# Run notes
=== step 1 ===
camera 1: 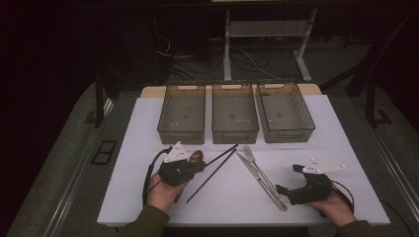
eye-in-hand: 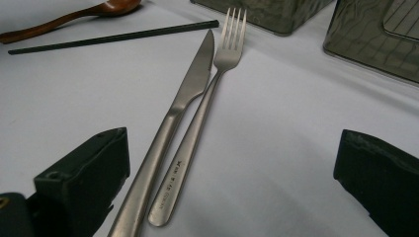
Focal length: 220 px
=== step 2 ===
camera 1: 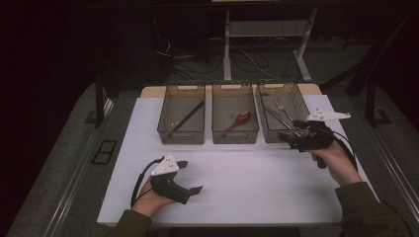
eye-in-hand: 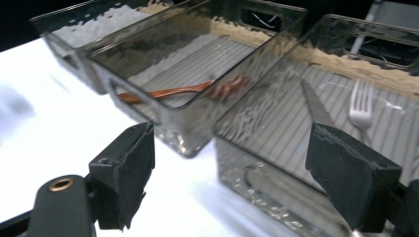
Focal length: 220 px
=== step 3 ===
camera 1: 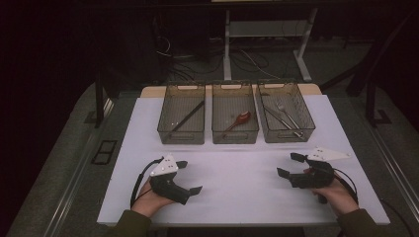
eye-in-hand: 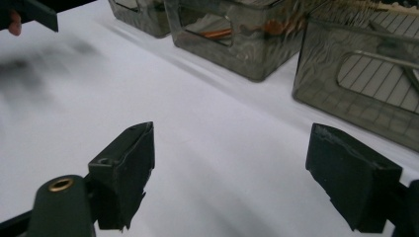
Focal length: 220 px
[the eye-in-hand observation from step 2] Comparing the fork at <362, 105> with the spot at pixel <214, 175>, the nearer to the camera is the spot at pixel <214, 175>.
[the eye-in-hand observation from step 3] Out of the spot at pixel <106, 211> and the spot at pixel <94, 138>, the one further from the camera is the spot at pixel <94, 138>.
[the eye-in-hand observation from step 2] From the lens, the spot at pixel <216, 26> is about 41.1cm away.
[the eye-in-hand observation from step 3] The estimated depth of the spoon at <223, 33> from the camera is 28.8cm.
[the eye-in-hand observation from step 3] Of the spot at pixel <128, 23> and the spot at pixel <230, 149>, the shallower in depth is the spot at pixel <230, 149>.
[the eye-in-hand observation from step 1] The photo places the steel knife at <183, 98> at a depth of 17.0cm.
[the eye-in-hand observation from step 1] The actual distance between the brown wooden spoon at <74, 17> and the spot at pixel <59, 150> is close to 20.6cm.
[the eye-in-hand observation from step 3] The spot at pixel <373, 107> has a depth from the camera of 15.3cm.
